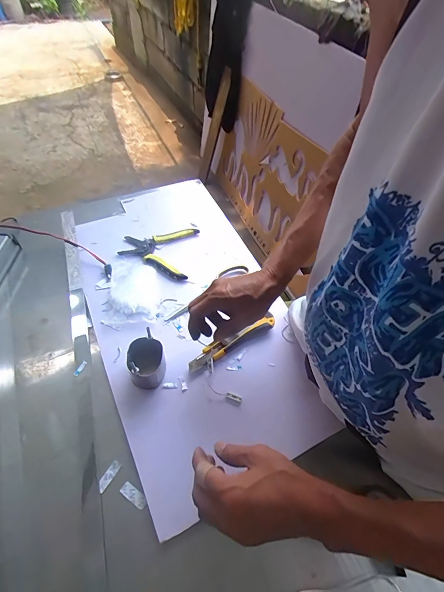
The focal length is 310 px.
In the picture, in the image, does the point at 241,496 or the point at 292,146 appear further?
the point at 292,146

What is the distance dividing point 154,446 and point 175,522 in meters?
0.094

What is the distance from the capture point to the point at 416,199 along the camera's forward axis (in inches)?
7.88

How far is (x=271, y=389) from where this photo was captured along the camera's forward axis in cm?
48.5

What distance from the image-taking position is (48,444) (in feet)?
1.437

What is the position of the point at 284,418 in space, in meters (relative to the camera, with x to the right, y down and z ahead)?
(0.093, 0.183, 0.458)

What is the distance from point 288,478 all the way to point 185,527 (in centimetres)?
17.7

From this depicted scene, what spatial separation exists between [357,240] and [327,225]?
10.2 cm

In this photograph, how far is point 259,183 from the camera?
1674 mm

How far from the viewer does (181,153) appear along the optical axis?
96.64 inches

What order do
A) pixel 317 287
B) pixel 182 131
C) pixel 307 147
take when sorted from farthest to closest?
pixel 182 131 > pixel 307 147 > pixel 317 287

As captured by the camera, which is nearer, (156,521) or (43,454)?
(156,521)

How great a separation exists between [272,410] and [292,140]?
129.8 cm

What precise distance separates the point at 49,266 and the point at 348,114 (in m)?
1.930

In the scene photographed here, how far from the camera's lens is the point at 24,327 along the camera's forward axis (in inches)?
25.12

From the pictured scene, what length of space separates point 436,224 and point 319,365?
0.710 feet

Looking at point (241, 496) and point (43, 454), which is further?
point (43, 454)

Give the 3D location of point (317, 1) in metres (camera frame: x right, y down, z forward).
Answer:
(0.336, -1.031, 1.071)

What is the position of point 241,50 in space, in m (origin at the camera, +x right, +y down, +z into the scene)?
(0.091, -1.157, 1.441)

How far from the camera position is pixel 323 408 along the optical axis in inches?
18.04

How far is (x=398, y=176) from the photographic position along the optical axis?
0.672ft

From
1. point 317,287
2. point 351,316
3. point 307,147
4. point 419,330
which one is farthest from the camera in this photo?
point 307,147

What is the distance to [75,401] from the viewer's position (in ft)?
1.559
